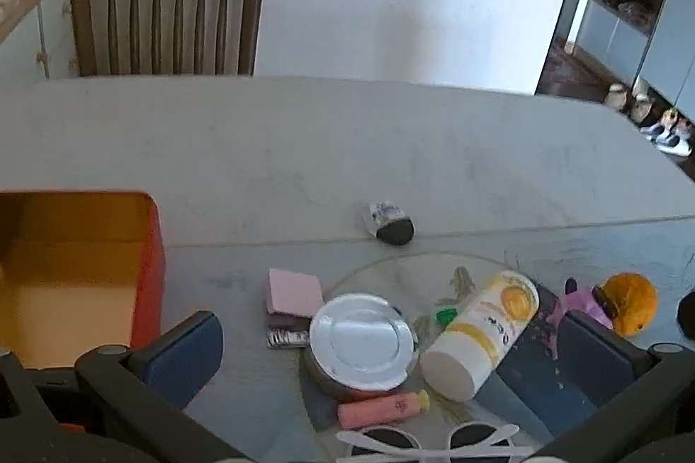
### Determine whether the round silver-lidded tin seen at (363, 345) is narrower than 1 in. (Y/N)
N

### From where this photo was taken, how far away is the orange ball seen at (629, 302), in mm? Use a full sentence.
The orange ball seen at (629, 302) sits 398 mm from the camera.

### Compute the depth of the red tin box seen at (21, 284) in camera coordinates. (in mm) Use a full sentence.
The red tin box seen at (21, 284) sits 348 mm from the camera.

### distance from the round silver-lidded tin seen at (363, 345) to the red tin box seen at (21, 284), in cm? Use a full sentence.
From the round silver-lidded tin seen at (363, 345) to the red tin box seen at (21, 284) it is 28.1 cm.

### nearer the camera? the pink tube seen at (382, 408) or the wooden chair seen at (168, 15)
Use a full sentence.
Of the pink tube seen at (382, 408) and the wooden chair seen at (168, 15), the one in front from the camera's view is the pink tube.

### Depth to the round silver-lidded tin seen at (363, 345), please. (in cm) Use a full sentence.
From where the picture was taken, the round silver-lidded tin seen at (363, 345) is about 34.3 cm away.

